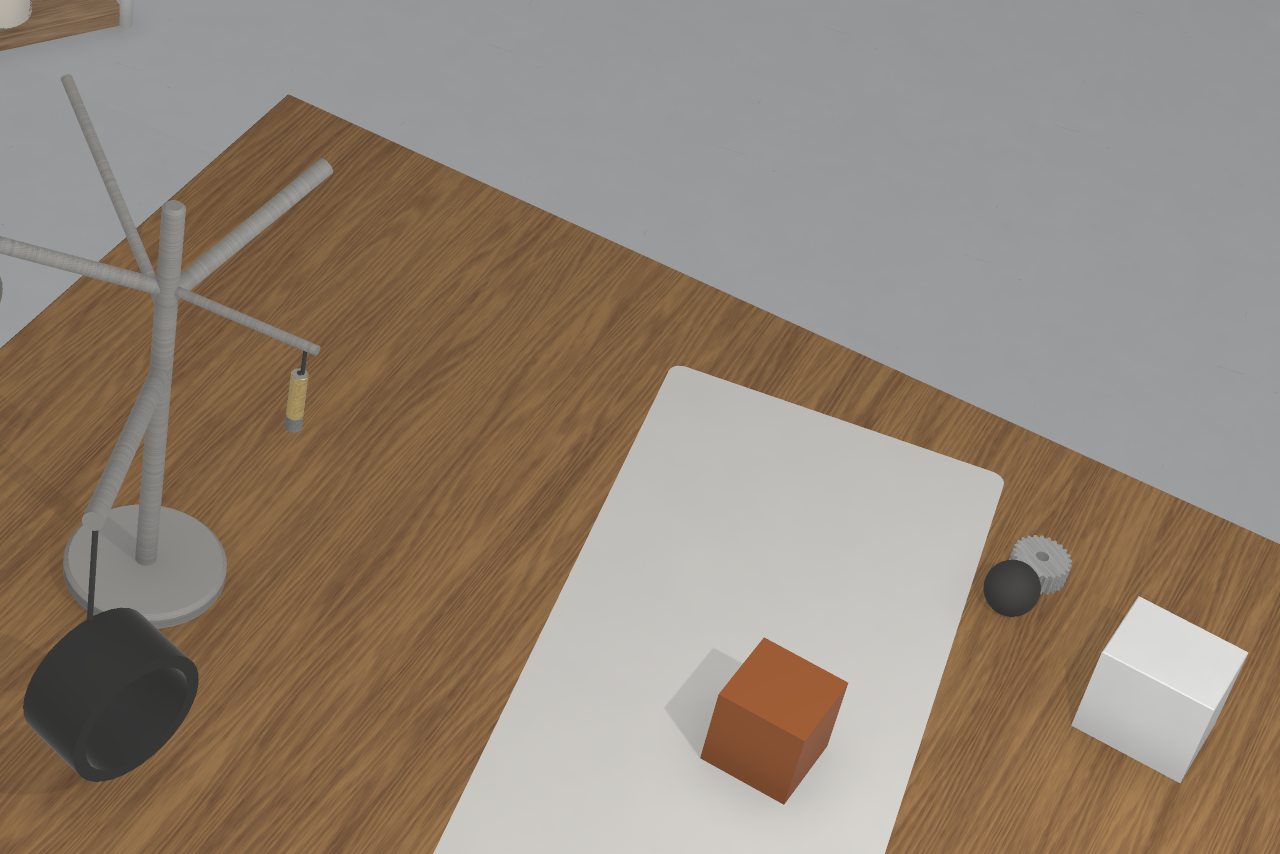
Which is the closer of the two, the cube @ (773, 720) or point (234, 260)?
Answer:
the cube @ (773, 720)
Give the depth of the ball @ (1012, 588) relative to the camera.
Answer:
approximately 6.4 ft
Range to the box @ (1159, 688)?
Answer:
approximately 6.0 ft
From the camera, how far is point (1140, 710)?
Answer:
approximately 6.1 ft
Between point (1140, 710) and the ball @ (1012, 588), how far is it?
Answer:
approximately 0.4 ft
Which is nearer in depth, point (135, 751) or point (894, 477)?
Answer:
point (135, 751)
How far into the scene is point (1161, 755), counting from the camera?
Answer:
approximately 6.1 ft
